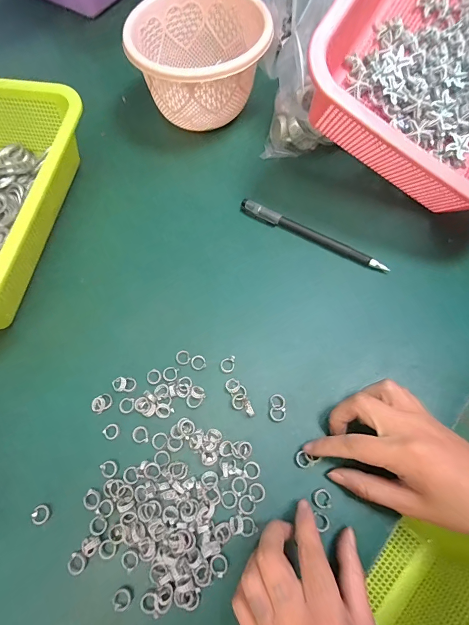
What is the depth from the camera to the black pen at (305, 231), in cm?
32.6
